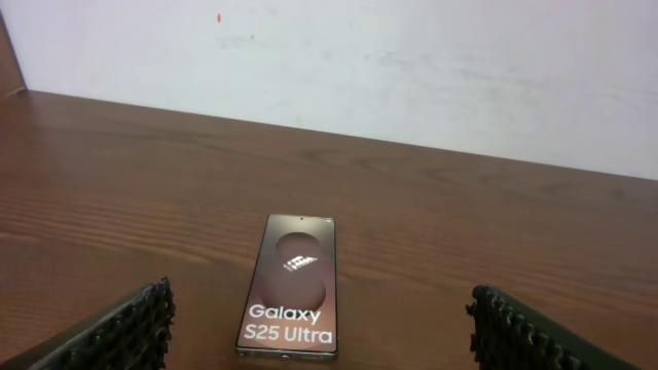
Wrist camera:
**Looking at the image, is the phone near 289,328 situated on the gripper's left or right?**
Left

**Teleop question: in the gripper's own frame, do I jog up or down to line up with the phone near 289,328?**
Down

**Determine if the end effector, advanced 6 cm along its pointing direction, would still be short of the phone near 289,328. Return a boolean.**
True

